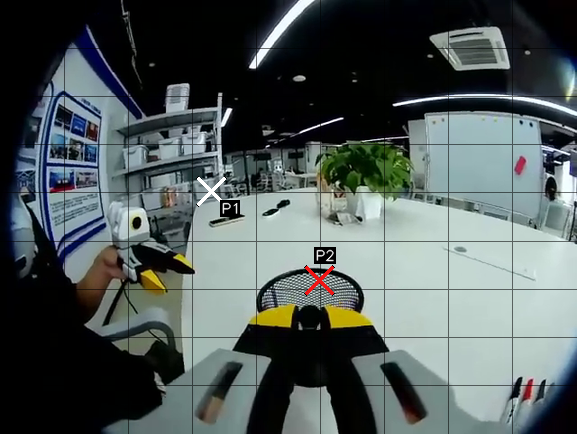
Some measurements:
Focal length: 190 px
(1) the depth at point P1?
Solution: 221.3 centimeters
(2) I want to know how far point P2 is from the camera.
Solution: 18.8 centimeters
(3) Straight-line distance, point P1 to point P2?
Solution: 237.8 centimeters
